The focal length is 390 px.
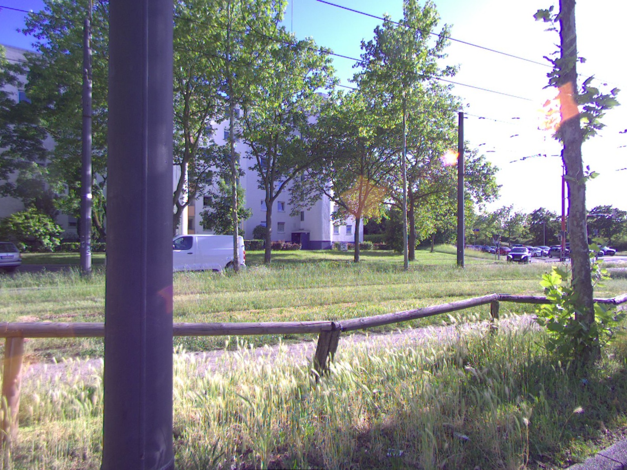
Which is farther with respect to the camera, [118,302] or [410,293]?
[410,293]

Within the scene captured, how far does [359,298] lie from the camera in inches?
371

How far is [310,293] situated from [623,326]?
5974mm

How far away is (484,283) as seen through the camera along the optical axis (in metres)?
12.3

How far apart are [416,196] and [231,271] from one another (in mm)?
30793

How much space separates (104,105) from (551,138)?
4.78 meters

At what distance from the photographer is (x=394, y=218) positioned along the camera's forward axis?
162ft

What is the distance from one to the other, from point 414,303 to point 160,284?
6.85m

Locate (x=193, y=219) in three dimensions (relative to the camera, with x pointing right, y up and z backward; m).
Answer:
(-14.27, 1.71, -45.24)

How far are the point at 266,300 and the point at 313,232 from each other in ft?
142

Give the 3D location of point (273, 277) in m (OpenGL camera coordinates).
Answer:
(-1.32, -1.34, -12.63)

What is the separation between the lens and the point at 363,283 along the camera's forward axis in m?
12.8

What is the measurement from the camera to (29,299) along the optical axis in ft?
26.6

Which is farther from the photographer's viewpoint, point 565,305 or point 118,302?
point 118,302

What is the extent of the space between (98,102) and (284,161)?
2755cm

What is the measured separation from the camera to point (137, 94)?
5.82ft

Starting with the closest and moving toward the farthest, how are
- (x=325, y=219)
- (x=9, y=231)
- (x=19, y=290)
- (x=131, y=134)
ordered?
(x=131, y=134) → (x=19, y=290) → (x=9, y=231) → (x=325, y=219)

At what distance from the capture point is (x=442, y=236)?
6881 cm

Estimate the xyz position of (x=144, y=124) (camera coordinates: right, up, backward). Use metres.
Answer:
(-0.81, 0.51, -1.81)

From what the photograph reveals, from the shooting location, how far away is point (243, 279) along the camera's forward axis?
12.0m

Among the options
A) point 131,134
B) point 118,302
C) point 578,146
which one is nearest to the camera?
point 131,134

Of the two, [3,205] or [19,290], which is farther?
[3,205]

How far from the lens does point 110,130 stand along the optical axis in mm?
1810
